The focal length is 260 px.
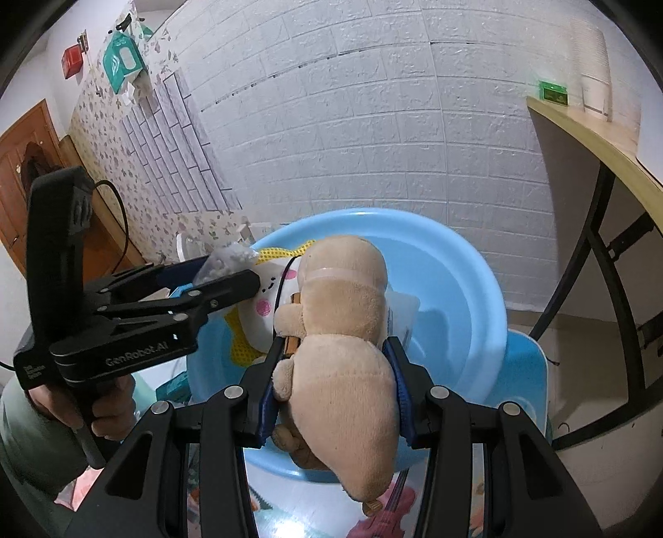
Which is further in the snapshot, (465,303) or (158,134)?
(158,134)

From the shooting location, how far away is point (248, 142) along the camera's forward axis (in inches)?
25.39

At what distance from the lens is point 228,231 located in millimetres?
1018

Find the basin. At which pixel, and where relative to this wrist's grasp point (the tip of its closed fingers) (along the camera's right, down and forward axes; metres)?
(468, 290), offset (0.107, -0.028, 0.054)

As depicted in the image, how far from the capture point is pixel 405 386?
82 mm

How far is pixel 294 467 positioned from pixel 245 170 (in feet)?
2.678

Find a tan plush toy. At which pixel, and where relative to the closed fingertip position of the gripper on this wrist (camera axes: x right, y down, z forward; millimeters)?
(348,352), offset (4, -11, -43)

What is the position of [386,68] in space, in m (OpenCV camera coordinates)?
(0.109, -0.435, 0.381)

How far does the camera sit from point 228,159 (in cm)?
71.9

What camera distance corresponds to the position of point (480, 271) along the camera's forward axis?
6.74 inches

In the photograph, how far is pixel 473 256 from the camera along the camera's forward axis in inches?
7.17

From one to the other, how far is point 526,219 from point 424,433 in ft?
2.145

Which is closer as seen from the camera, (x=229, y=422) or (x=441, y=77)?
(x=229, y=422)

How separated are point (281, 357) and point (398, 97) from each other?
0.551m

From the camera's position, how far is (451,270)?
20.7 cm

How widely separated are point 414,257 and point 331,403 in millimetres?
199

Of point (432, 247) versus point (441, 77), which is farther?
point (441, 77)

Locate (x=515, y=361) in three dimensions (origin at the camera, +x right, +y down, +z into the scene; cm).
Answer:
(18.3, 8.2, 19.8)

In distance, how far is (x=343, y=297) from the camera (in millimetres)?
102
